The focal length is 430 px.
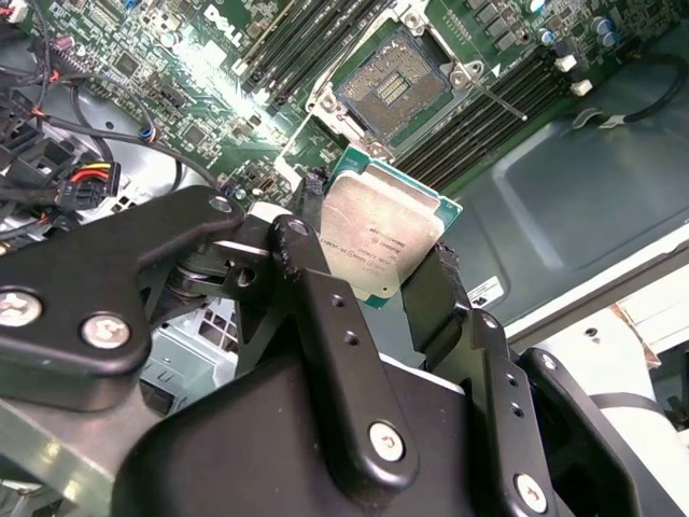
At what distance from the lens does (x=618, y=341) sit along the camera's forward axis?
1.279 ft

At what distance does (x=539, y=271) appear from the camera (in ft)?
0.717

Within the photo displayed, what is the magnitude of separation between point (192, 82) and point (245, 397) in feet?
0.875

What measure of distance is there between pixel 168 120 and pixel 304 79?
10.1 centimetres

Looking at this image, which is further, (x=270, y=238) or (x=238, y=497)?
(x=270, y=238)

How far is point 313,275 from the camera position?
93 mm

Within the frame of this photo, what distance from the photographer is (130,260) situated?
0.078 metres

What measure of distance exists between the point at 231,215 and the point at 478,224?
8.34 inches

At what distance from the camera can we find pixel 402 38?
0.851ft

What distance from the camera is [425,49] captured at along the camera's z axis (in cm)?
26.4

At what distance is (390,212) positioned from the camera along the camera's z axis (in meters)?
0.142

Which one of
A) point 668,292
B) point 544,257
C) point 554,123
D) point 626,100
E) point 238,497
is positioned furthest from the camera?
point 668,292

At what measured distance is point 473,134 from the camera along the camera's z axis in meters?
0.294

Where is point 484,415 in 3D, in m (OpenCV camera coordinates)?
(0.028, 0.031, 0.083)

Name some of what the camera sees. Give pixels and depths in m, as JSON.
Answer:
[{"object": "cpu", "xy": [379, 239], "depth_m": 0.147}, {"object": "thin lever rod", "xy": [494, 98], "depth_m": 0.276}]

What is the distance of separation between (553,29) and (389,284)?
0.211 metres

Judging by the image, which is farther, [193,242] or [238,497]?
[193,242]

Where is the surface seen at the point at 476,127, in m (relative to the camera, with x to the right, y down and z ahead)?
(0.091, -0.088, 0.291)
